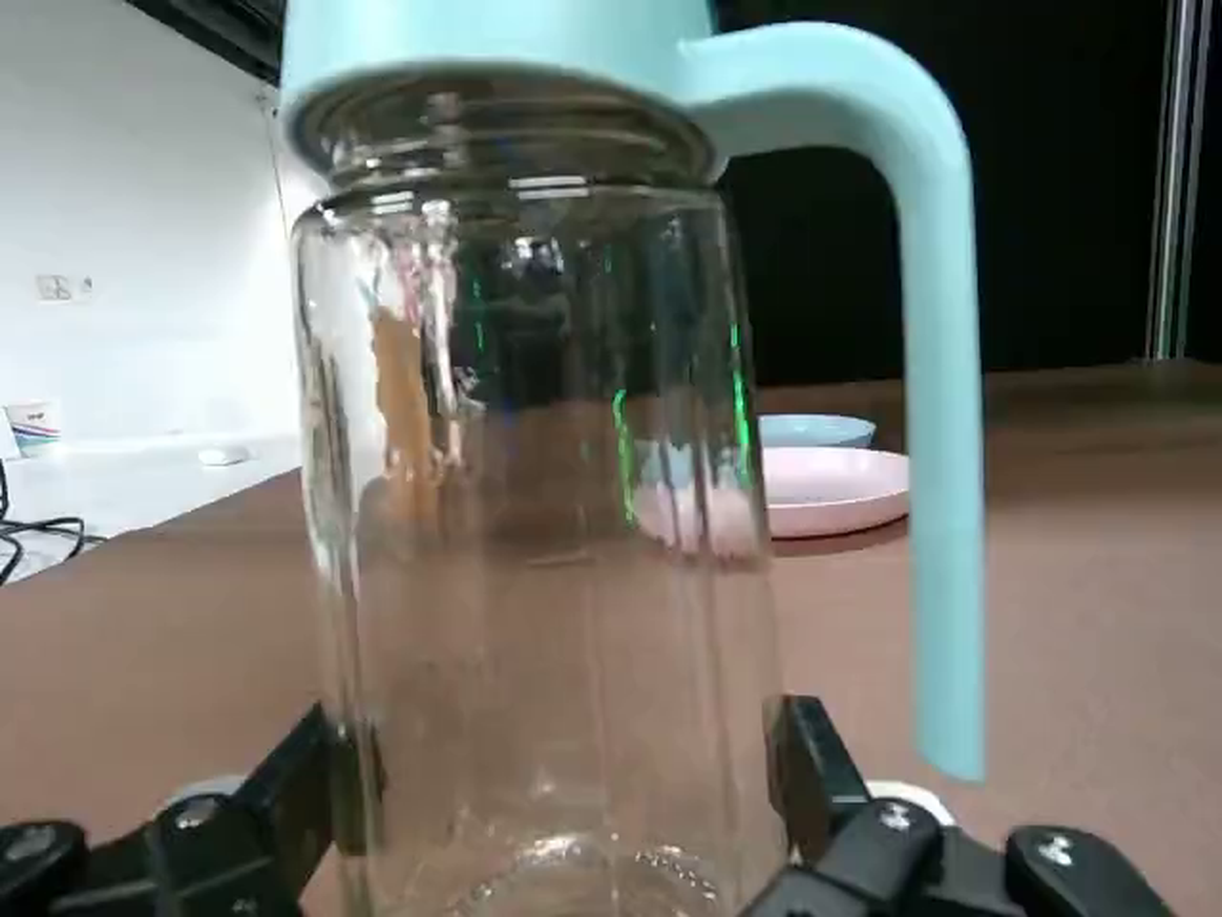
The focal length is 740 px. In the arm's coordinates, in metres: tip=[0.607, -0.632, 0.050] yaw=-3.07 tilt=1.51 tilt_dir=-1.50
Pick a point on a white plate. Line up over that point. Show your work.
White plate: pixel (821, 482)
Where the gripper would land: (598, 915)
Gap right in the image ≈ 0.147 m
Gap up in the image ≈ 0.368 m
Image right, in the arm's axes = (cos(yaw), sin(yaw)) = (cos(-3.07), sin(-3.07)) = (-0.997, -0.072)
Image up, in the arm's axes = (-sin(yaw), cos(yaw)) = (0.072, -0.997)
Move = gap right · image right + gap up · image up = 0.147 · (-0.997, -0.072) + 0.368 · (0.072, -0.997) = (-0.120, -0.377) m
New position = tip + move = (0.607, -0.632) + (-0.120, -0.377) = (0.487, -1.009) m
Length of the move = √((-0.120)² + (-0.377)²) = 0.396 m
Lined up already (within 0.02 m)? 0.396 ≥ 0.02, so no
